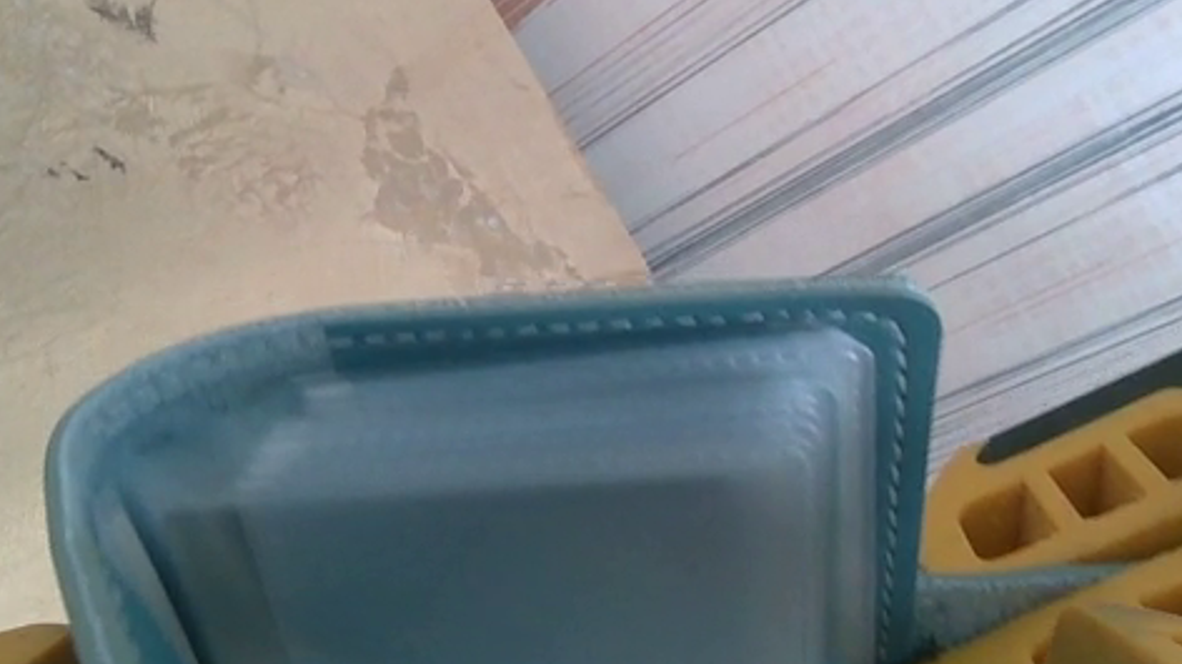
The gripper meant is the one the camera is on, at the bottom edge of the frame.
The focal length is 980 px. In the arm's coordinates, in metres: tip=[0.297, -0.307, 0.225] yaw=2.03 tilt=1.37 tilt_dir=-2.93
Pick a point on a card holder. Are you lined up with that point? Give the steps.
Card holder: pixel (524, 607)
Spot straight below the gripper: (564, 655)
Error right in the image ≈ -0.009 m
Error up in the image ≈ 0.000 m
Image right, in the arm's axes = (cos(yaw), sin(yaw)) = (cos(2.03), sin(2.03)) = (-0.443, 0.896)
Image up, in the arm's axes = (-sin(yaw), cos(yaw)) = (-0.896, -0.443)
Move = error right × image right + error up × image up = -0.009 × (-0.443, 0.896) + 0.000 × (-0.896, -0.443) = (0.004, -0.008) m
New position = tip + move = (0.297, -0.307) + (0.004, -0.008) = (0.301, -0.315) m
Distance to move = √(0.004² + (-0.008)²) = 0.009 m
Lined up (within 0.02 m)? 0.009 < 0.02, so yes
